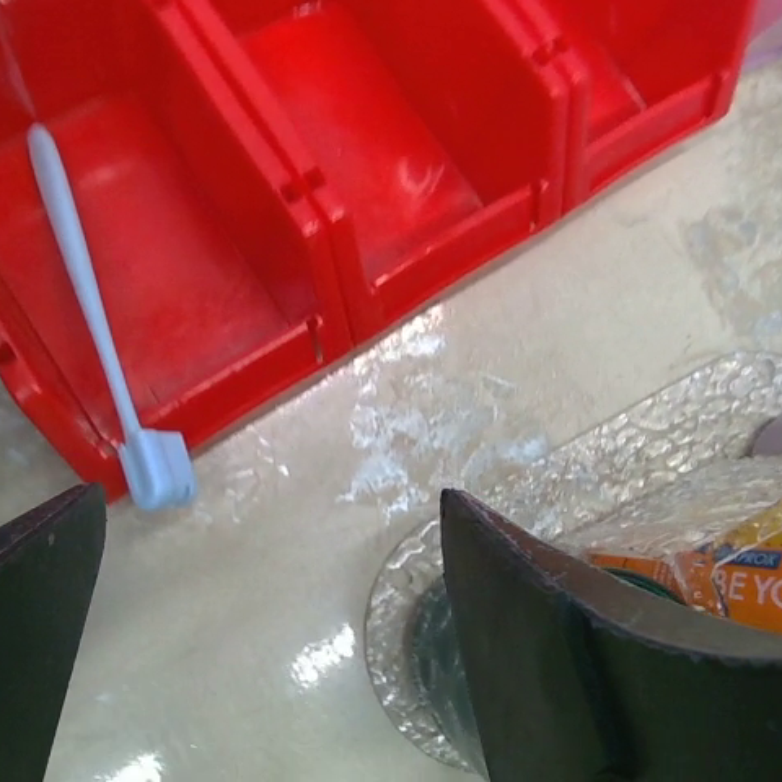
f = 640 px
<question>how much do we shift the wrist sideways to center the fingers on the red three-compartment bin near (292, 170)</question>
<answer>0.2 inches to the right</answer>
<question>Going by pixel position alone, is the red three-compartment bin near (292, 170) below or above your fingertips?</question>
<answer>above</answer>
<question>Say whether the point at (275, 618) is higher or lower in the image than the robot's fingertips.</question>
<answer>lower</answer>
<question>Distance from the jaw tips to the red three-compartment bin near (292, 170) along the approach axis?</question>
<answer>5.1 inches</answer>
